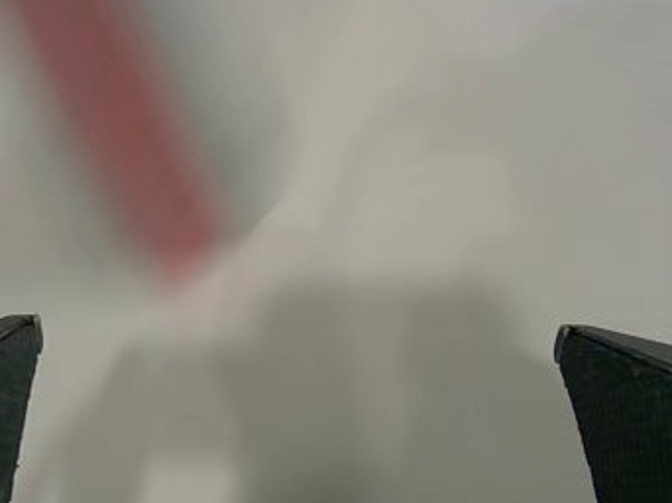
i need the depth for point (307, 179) 0.179 metres from the camera.
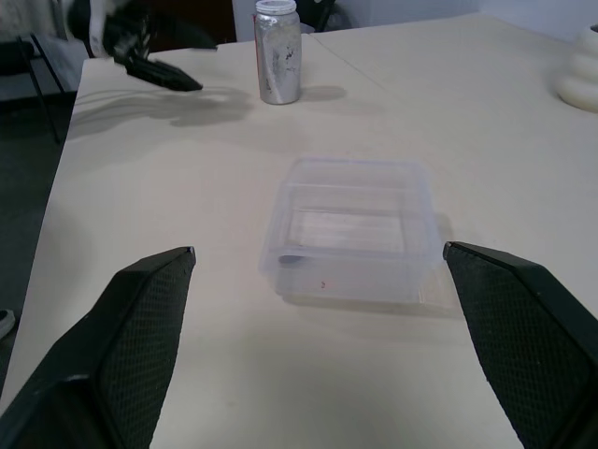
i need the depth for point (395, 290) 0.233 metres from the camera.
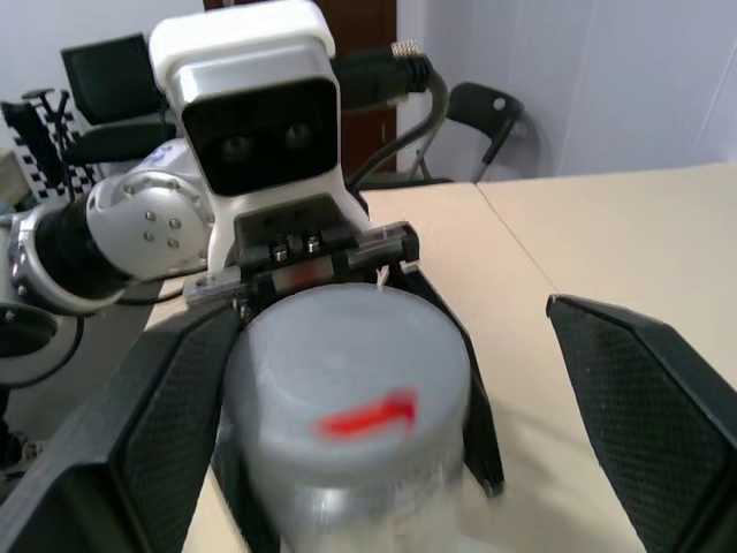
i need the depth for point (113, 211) 0.214 metres from the camera.
